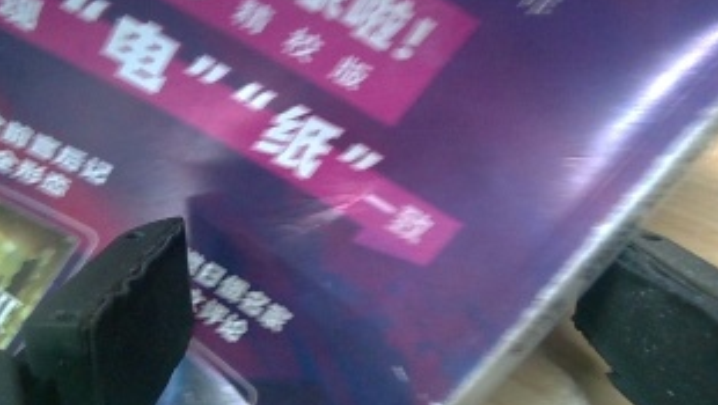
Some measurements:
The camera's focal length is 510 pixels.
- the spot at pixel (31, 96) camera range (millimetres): 102
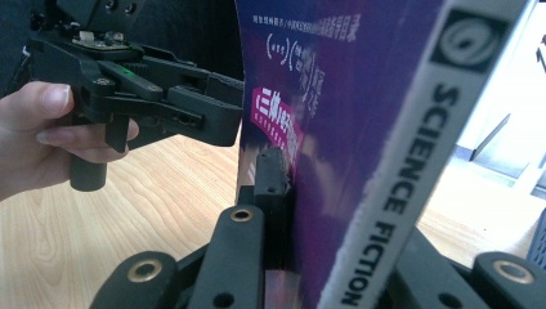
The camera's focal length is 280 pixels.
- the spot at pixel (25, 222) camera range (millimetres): 348
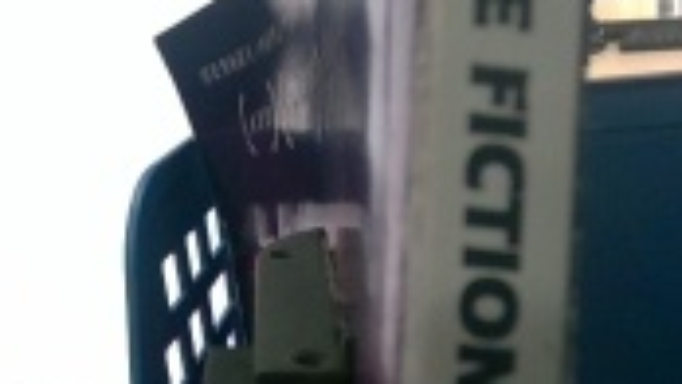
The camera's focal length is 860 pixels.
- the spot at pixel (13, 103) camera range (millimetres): 1712
